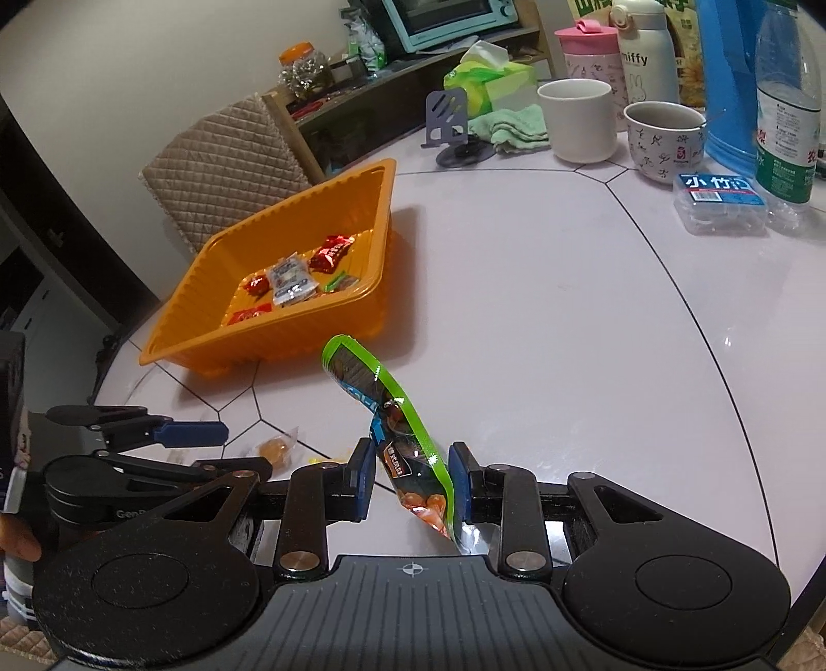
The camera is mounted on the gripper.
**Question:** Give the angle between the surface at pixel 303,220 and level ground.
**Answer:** 76°

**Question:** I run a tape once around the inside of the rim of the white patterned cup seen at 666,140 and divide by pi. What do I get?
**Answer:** 8 centimeters

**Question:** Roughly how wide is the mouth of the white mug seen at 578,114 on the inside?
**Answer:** 8 centimeters

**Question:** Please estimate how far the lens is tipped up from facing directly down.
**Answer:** 45°

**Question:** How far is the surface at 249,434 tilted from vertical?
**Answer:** 90°

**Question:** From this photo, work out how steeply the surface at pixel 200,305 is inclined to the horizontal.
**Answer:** 75°

